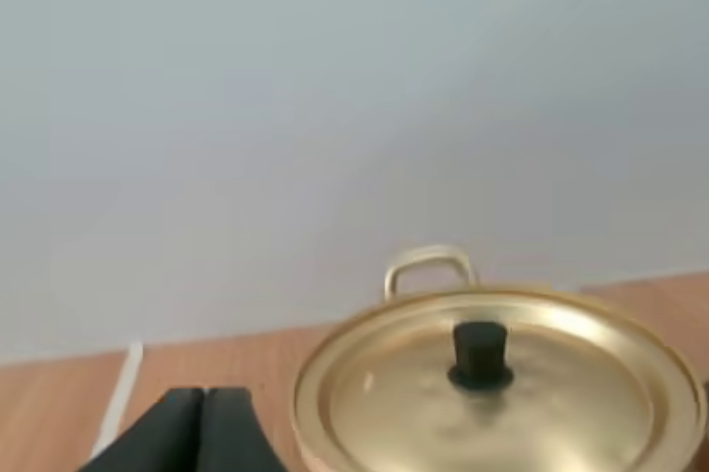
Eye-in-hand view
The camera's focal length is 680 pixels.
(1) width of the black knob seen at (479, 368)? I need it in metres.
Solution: 0.020 metres
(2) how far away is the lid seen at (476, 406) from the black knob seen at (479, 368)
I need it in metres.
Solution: 0.017 metres
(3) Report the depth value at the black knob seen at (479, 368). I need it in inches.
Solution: 11.3 inches
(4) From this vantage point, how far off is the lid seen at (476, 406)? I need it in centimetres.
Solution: 27.8 centimetres
